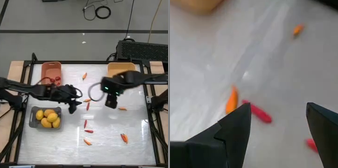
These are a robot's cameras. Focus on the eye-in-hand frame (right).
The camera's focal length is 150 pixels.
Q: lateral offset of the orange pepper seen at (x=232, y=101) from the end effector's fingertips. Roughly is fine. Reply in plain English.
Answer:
Looks like 0.06 meters to the left.
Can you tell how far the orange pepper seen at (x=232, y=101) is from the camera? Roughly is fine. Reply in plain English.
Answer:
About 0.25 meters.
